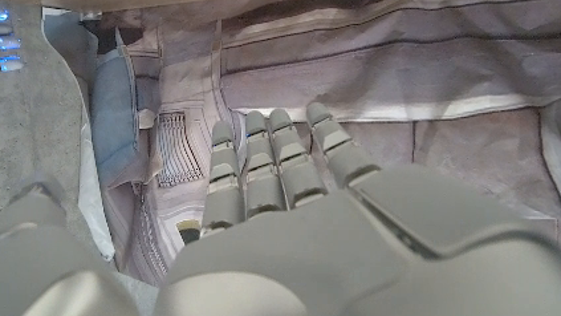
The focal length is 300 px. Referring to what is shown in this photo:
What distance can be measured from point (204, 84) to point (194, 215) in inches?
14.11

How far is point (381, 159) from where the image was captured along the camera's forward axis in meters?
0.55

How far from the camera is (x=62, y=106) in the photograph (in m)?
0.84

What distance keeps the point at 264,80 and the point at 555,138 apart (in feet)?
1.42

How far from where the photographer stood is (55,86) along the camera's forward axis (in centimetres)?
80.3

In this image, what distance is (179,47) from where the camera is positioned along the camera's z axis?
2.160ft

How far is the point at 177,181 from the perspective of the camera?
75.7 centimetres

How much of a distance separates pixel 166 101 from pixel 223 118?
16.2 centimetres

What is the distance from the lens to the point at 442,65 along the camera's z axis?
50.9 centimetres

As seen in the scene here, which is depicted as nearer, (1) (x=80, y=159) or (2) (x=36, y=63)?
(2) (x=36, y=63)

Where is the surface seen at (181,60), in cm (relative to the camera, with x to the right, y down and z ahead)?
(-23.4, -20.9, 65.6)

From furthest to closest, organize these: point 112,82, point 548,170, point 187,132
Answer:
1. point 112,82
2. point 187,132
3. point 548,170

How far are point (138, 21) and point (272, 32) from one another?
43.4 centimetres

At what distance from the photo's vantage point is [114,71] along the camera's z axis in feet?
2.63

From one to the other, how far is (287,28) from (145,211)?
0.63 metres

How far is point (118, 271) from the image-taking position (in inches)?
43.71

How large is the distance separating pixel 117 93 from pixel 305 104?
57.4 centimetres

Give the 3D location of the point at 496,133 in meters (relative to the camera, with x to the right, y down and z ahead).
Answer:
(0.310, -0.035, 0.489)

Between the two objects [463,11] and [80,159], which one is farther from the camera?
[80,159]

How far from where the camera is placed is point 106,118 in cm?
84.0

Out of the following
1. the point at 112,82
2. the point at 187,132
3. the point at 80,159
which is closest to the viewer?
the point at 187,132

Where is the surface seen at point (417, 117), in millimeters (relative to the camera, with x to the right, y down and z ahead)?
(224, -64, 540)
